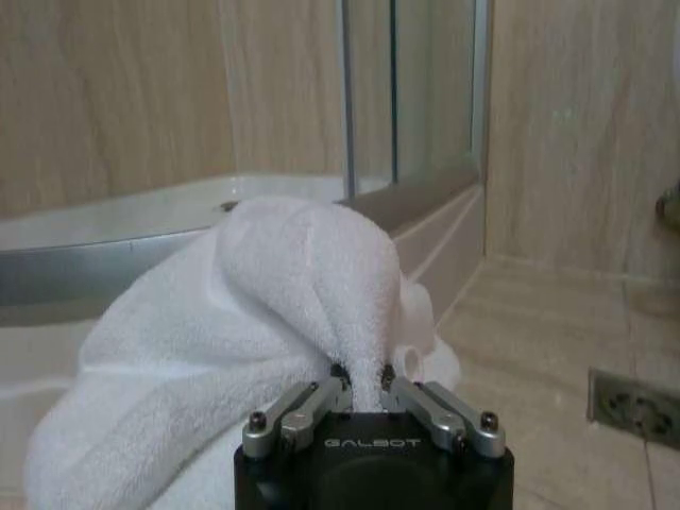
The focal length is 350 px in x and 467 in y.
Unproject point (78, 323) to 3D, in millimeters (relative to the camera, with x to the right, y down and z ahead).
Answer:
(-256, 49, 329)

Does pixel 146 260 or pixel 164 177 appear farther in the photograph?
pixel 164 177

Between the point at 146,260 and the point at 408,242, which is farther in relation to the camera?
the point at 408,242

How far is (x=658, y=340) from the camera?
45.2 cm

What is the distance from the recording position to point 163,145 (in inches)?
39.05

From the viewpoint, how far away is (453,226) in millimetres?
601

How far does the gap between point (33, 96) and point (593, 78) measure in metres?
1.120

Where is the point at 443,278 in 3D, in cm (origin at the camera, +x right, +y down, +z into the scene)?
(16.5, 2.8, 56.7)

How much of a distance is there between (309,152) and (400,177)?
542 millimetres

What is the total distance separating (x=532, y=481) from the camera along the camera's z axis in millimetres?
308

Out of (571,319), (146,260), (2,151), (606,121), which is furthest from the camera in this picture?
(2,151)

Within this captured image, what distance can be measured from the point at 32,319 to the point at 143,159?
71.9cm

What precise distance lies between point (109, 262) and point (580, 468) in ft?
1.505

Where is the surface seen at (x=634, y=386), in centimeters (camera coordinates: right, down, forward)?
(33.3, 11.2, 39.0)

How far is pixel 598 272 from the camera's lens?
62.9 centimetres

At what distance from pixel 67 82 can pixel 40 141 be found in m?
0.121

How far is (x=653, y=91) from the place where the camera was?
0.553 metres

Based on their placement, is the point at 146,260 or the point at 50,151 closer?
the point at 146,260

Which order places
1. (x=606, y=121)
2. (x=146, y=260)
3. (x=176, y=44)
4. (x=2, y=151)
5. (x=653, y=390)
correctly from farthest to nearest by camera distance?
1. (x=176, y=44)
2. (x=2, y=151)
3. (x=606, y=121)
4. (x=653, y=390)
5. (x=146, y=260)

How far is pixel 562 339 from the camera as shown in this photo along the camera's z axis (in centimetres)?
47.5

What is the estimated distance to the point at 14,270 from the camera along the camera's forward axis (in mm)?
313

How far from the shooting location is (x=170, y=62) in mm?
986

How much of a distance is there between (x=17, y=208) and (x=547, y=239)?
1.116 metres
